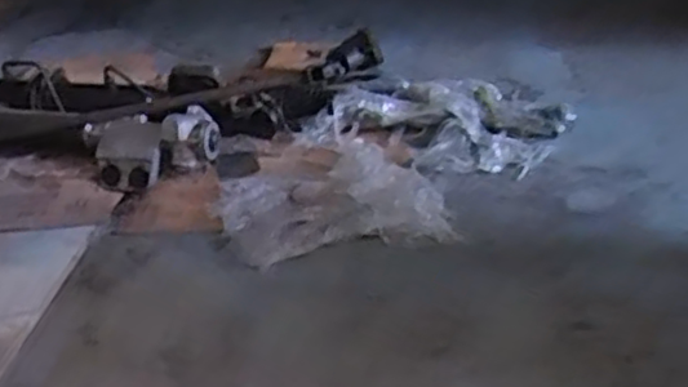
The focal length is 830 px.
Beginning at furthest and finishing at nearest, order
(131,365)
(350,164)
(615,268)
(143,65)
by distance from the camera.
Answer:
(143,65), (350,164), (615,268), (131,365)

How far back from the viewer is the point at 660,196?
57.68 inches

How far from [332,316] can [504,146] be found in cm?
53.1

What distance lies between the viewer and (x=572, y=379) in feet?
3.779

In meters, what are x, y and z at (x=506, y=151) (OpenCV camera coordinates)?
(0.301, -0.077, 1.560)

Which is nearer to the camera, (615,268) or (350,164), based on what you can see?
(615,268)

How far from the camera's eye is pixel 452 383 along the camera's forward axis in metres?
1.132

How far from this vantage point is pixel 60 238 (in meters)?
1.369

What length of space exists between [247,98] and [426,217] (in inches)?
16.48

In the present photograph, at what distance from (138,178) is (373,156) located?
42.8cm

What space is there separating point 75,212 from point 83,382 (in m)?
0.370

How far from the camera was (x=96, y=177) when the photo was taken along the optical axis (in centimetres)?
151.0

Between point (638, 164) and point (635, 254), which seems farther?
point (638, 164)

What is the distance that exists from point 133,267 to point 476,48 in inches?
39.02

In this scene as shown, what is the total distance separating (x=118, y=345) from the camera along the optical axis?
1.215m

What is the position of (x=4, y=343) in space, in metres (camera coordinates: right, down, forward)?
(-0.507, 0.224, 1.218)

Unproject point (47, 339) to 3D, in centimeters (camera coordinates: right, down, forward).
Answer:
(-44.6, 22.0, 122.8)

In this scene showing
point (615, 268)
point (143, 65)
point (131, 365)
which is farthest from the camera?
point (143, 65)

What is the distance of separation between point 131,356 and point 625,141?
1.009 meters

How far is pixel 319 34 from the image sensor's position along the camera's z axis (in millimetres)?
2118

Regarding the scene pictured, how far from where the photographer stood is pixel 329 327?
3.972 feet

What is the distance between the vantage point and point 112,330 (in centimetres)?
124.2

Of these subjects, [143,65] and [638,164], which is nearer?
[638,164]
